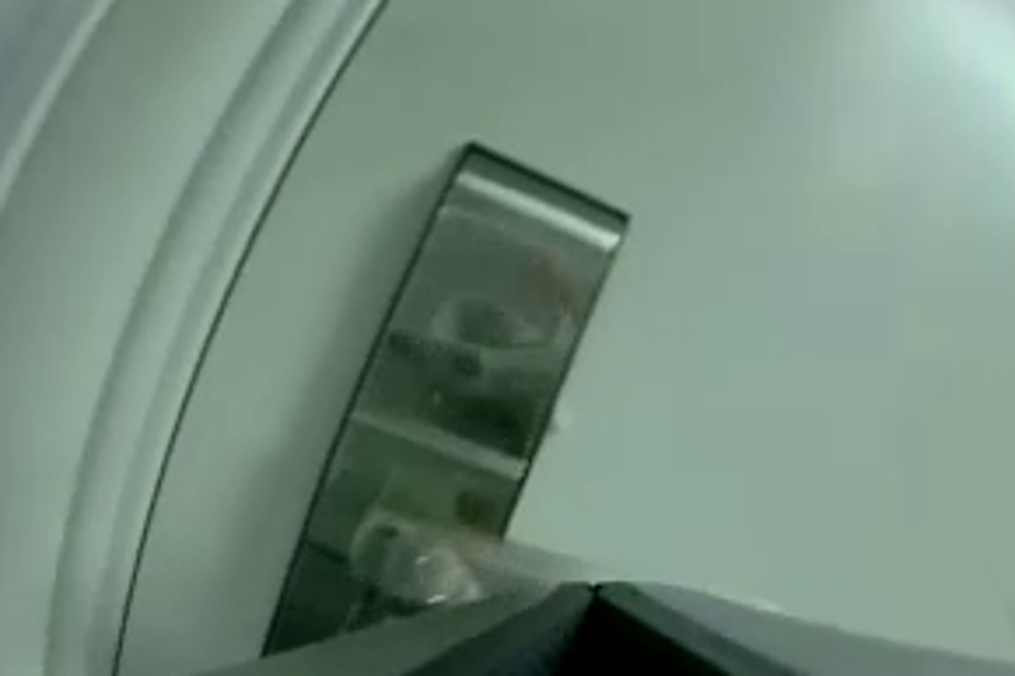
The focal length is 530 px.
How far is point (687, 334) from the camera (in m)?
0.211
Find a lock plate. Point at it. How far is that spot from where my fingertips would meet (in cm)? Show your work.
Where the fingertips would meet: at (604, 548), depth: about 11.0 cm
Lock plate: at (460, 387), depth: about 18.2 cm
Forward = object depth - fingertip depth = 18.2 - 11.0 = 7.2 cm
Right of the fingertips: about -4.6 cm
Down from the fingertips: about -2.5 cm
Distance = sqrt(forward^2 + right^2 + down^2) = sqrt(7.2^2 + (-4.6)^2 + (-2.5)^2) = 8.9 cm
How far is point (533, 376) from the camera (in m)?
0.190
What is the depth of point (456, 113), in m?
0.193
